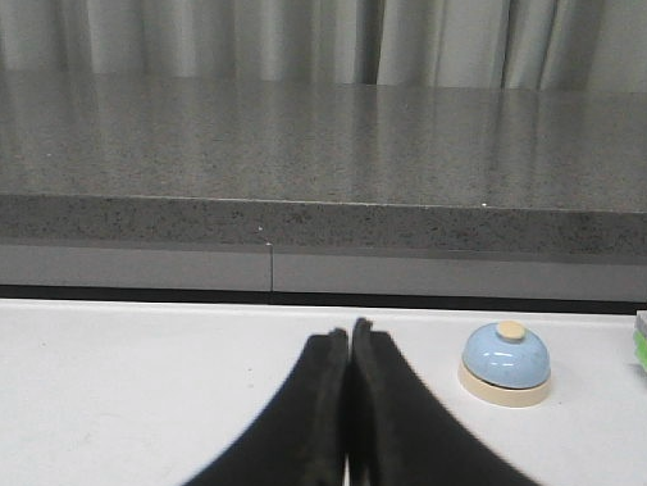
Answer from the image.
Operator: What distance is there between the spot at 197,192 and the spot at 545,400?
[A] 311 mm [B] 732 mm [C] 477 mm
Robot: [A] 311 mm
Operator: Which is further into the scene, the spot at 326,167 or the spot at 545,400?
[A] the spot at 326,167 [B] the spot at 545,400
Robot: [A] the spot at 326,167
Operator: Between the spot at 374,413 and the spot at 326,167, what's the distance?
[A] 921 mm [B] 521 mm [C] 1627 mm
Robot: [B] 521 mm
